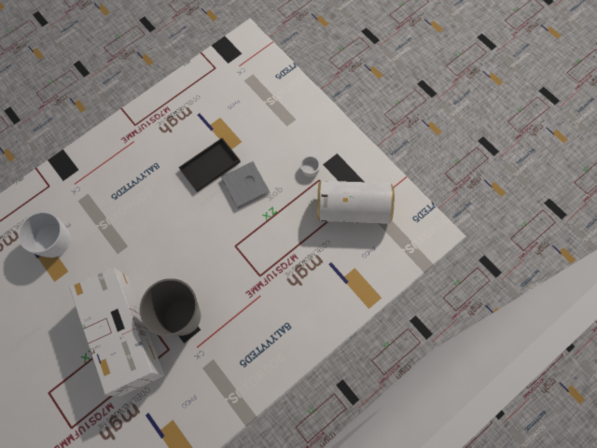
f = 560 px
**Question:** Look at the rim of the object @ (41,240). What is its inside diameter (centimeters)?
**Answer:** 7

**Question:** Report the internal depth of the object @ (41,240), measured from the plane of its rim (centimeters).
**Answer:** 4

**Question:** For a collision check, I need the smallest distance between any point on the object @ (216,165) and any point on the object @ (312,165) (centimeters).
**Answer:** 11

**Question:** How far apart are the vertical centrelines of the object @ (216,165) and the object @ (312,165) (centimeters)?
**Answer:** 18

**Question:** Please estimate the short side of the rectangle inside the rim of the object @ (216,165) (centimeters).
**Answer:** 5

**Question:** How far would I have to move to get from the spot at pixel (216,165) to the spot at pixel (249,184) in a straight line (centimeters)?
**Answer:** 7

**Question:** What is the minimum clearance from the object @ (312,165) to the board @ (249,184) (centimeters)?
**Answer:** 7

